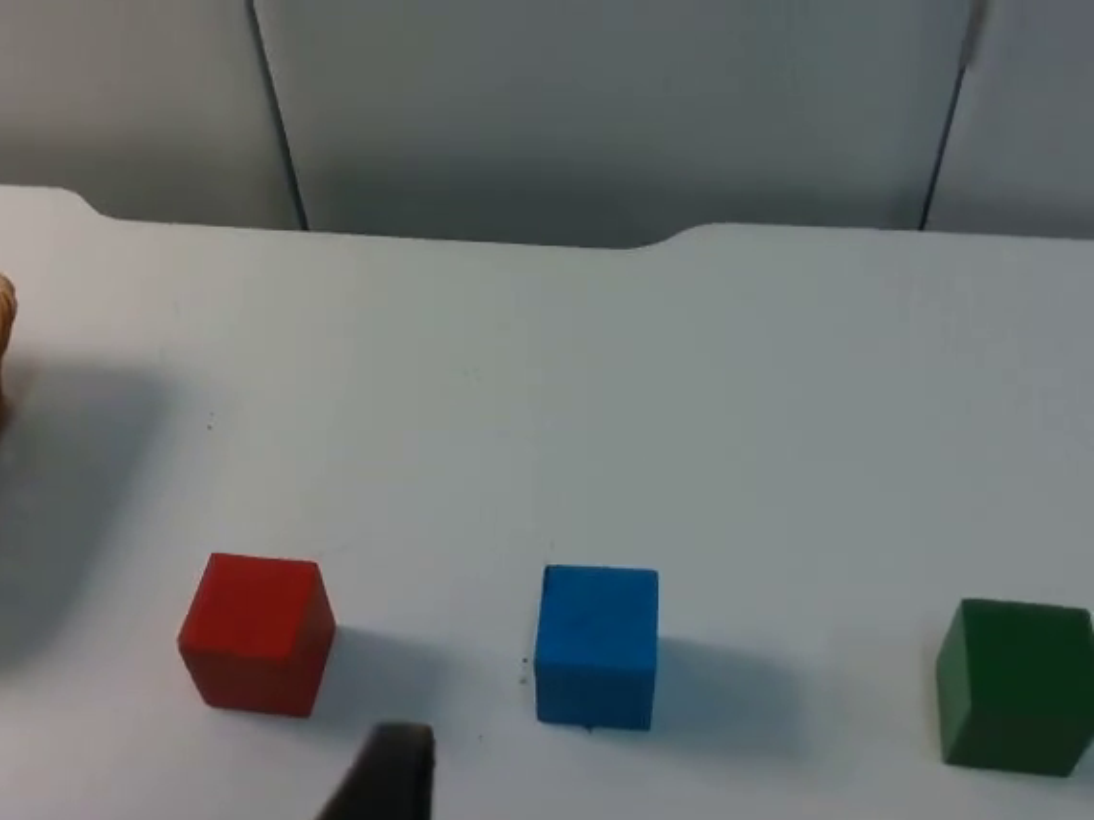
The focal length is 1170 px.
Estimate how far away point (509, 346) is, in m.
0.663
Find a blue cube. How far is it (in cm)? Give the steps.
Location: (597, 638)
Opposite edges: (591, 727), (599, 567)
Apparent size = sqrt((599 - 591)^2 + (727 - 567)^2) = 160 px
Physical size: about 6.9 cm
Depth = focal length * physical size / apparent size = 1170 * 6.9 / 160 = 50.5 cm
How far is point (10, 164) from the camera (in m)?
0.838
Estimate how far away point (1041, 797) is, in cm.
47.1
